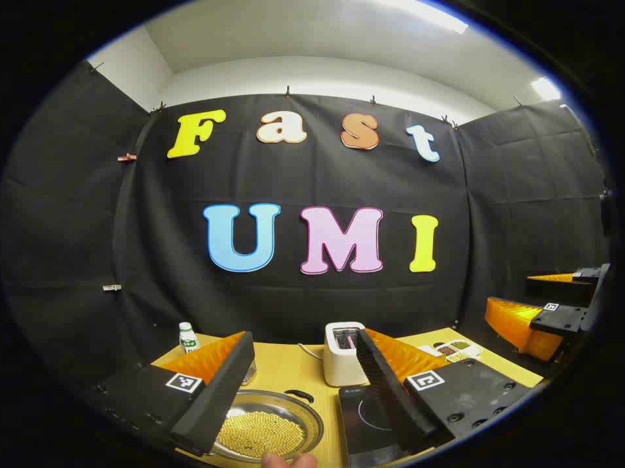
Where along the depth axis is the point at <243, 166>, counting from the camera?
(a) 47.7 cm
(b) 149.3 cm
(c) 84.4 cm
(c) 84.4 cm
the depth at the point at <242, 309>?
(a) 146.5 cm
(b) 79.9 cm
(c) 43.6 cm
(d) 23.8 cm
(b) 79.9 cm
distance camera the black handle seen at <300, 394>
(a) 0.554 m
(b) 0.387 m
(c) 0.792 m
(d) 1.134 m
(b) 0.387 m
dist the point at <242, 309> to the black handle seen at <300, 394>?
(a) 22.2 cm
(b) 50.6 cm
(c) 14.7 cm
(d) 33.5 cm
(b) 50.6 cm
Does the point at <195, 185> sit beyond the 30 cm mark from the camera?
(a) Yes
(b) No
(a) Yes
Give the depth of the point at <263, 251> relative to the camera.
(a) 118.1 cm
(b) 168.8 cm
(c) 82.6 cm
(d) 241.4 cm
(c) 82.6 cm
